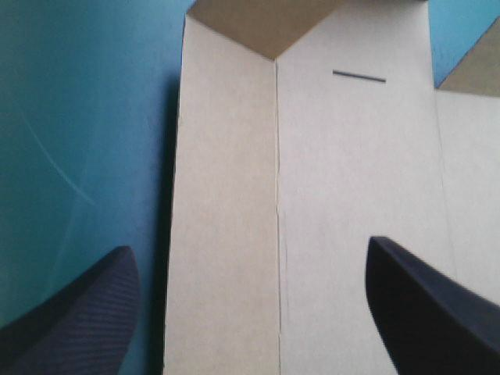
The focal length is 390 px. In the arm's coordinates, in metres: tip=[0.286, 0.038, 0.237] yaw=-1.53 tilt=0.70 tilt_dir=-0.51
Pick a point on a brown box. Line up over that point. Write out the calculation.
Brown box: at (328, 196)
Spot straight below the gripper: (153, 263)
Gap right in the image ~ 0.148 m
Gap up in the image ~ 0.050 m
Image right, in the arm's axes = (cos(yaw), sin(yaw)) = (cos(-1.53), sin(-1.53)) = (0.041, -0.999)
Image up, in the arm's axes = (-sin(yaw), cos(yaw)) = (0.999, 0.041)
Move = gap right * image right + gap up * image up = 0.148 * (0.041, -0.999) + 0.050 * (0.999, 0.041) = (0.056, -0.146) m
New position = tip + move = (0.286, 0.038) + (0.056, -0.146) = (0.342, -0.108) m
Distance to move = sqrt(0.056**2 + (-0.146)**2) = 0.156 m
Lined up before moving (within 0.02 m)? 0.156 >= 0.02, so no
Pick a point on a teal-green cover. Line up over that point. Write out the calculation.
Teal-green cover: at (79, 117)
Spot straight below the gripper: (153, 263)
Gap right in the image ~ -0.053 m
Gap up in the image ~ 0.104 m
Image right, in the arm's axes = (cos(yaw), sin(yaw)) = (cos(-1.53), sin(-1.53)) = (0.041, -0.999)
Image up, in the arm's axes = (-sin(yaw), cos(yaw)) = (0.999, 0.041)
Move = gap right * image right + gap up * image up = -0.053 * (0.041, -0.999) + 0.104 * (0.999, 0.041) = (0.102, 0.057) m
New position = tip + move = (0.286, 0.038) + (0.102, 0.057) = (0.388, 0.095) m
Distance to move = sqrt(0.102**2 + 0.057**2) = 0.117 m
Lined up before moving (within 0.02 m)? 0.117 >= 0.02, so no
